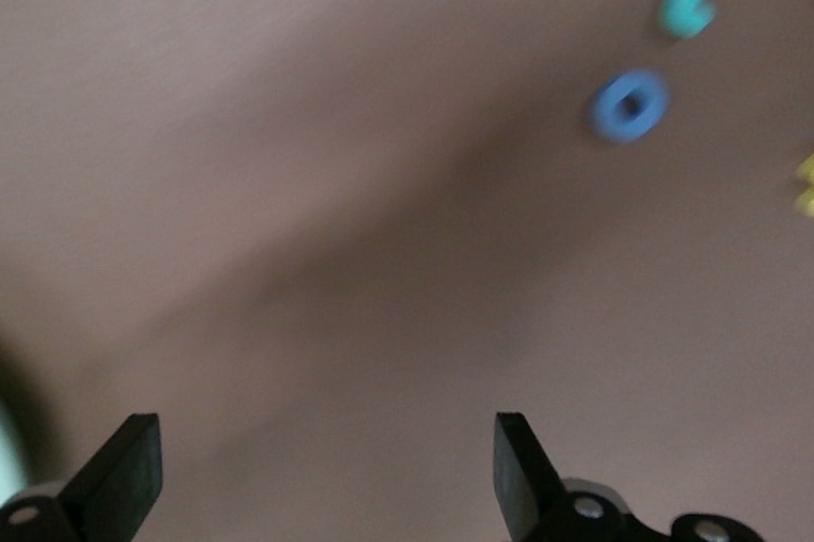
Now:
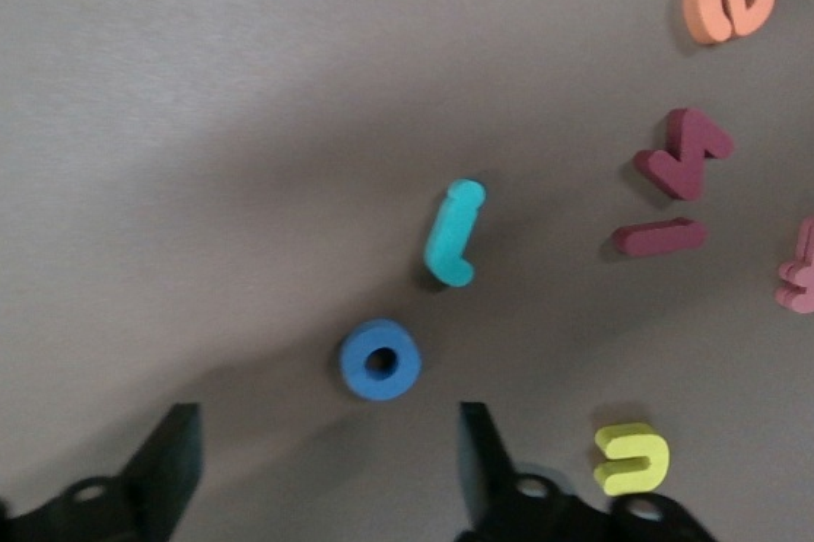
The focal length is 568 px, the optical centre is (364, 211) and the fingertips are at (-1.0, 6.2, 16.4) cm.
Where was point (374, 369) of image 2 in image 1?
[624, 113]
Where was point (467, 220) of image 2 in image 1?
out of view
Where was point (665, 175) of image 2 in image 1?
out of view
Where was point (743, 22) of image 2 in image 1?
out of view
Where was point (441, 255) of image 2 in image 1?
[675, 13]
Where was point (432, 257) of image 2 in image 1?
[666, 17]
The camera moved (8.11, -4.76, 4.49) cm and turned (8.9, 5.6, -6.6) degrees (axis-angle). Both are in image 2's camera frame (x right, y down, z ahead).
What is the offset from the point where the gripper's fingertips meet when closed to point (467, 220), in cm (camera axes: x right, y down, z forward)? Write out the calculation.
Same point in image 1: out of view, so can't triangulate
Depth: about 17.4 cm
Right of the camera = (x - centre x) * depth / focal length = (467 - 364) * 17.4 / 568 = 3.2 cm
Down from the camera = (y - centre y) * depth / focal length = (220 - 211) * 17.4 / 568 = 0.3 cm
Offset = (right, down, depth) - fingertips = (3.2, 0.3, 17.4) - (-1.0, 6.2, 16.4) = (4.2, -5.9, 1.0) cm
Between the fingers? no
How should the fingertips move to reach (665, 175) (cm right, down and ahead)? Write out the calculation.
Same point in image 1: out of view, so can't triangulate
Depth: about 18.0 cm
Right of the camera = (x - centre x) * depth / focal length = (665 - 364) * 18.0 / 568 = 9.5 cm
Down from the camera = (y - centre y) * depth / focal length = (175 - 211) * 18.0 / 568 = -1.1 cm
Offset = (right, down, depth) - fingertips = (9.5, -1.1, 18.0) - (-1.0, 6.2, 16.4) = (10.5, -7.3, 1.6) cm
Between the fingers? no
